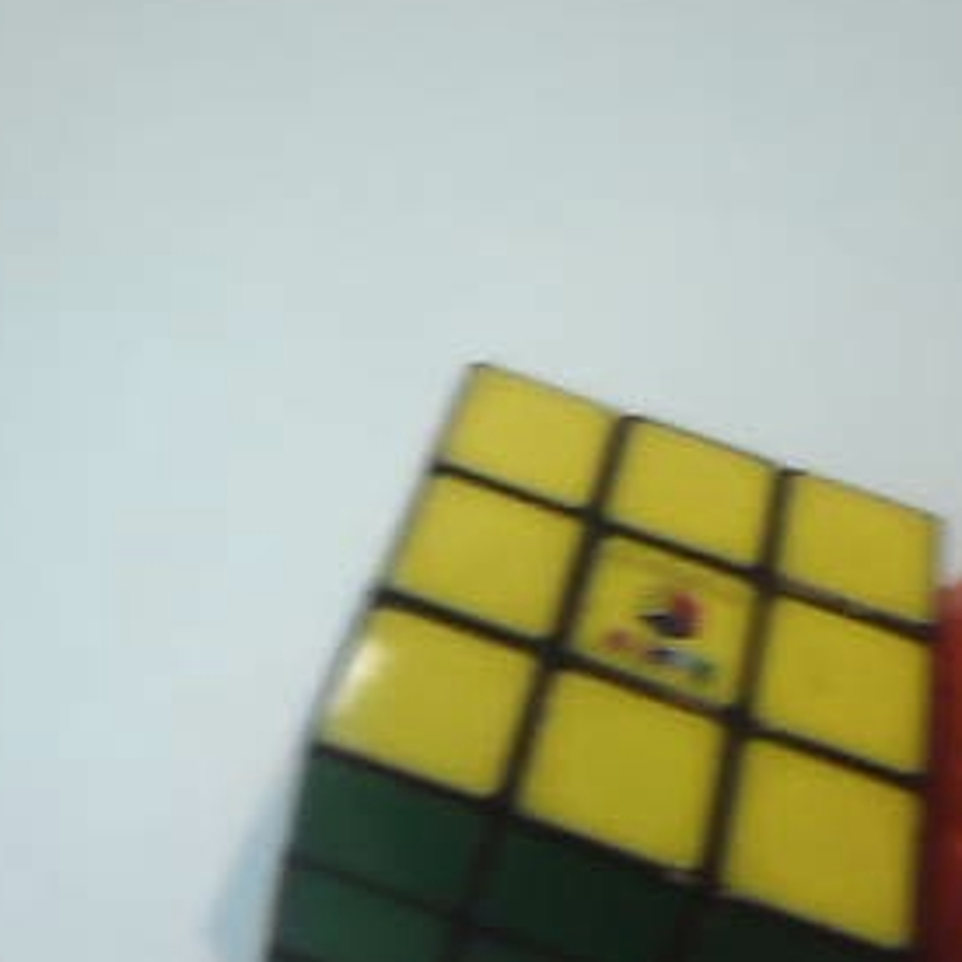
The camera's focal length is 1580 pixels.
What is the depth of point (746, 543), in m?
0.17
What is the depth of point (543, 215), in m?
0.30
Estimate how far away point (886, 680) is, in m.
0.16
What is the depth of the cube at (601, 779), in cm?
14.3
